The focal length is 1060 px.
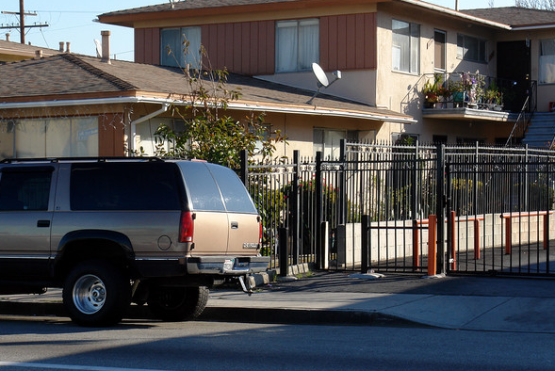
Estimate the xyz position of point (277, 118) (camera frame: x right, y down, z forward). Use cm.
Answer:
(0, -158, 2496)

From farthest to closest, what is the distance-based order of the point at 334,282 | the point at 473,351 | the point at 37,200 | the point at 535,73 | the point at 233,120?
the point at 535,73
the point at 233,120
the point at 334,282
the point at 37,200
the point at 473,351

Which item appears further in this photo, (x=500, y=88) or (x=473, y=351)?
(x=500, y=88)

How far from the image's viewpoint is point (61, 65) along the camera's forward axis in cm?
2395

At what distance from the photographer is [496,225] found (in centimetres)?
2426

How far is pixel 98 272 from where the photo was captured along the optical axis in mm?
12581

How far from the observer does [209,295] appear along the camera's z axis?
1574cm

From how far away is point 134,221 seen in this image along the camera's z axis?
1254 centimetres

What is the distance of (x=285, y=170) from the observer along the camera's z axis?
18.6 m

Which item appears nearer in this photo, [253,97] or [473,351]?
[473,351]

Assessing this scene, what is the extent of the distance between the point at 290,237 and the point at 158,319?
16.5 ft

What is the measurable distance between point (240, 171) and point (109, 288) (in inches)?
213

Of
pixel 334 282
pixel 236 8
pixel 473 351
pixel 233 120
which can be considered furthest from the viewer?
pixel 236 8

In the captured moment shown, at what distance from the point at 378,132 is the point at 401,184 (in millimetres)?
7430

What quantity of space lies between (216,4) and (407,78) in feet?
19.5

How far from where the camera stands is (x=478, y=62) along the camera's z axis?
35071 mm

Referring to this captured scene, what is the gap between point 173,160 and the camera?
12.7 meters

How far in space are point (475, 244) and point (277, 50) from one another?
1195cm

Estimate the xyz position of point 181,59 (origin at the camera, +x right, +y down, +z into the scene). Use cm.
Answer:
(-289, -379, 3177)

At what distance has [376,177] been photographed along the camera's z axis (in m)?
20.2

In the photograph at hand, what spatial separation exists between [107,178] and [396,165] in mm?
10600

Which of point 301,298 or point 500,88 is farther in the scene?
point 500,88

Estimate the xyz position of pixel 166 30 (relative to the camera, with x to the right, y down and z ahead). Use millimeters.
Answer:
(-3392, -4732, 32193)
